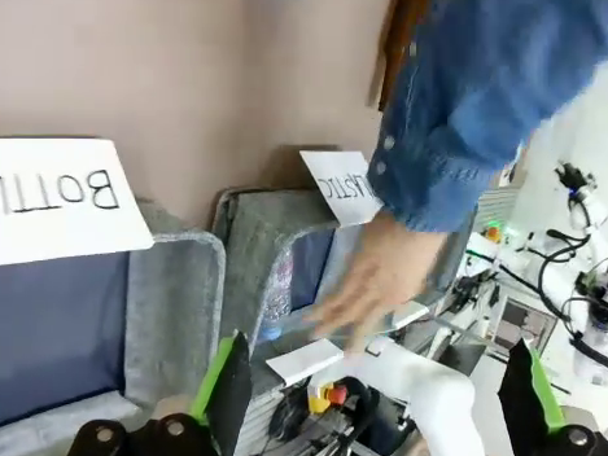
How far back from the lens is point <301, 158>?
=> 56 cm
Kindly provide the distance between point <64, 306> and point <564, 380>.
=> 330 cm
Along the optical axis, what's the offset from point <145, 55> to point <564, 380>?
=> 245 cm
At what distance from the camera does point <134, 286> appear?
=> 42 cm
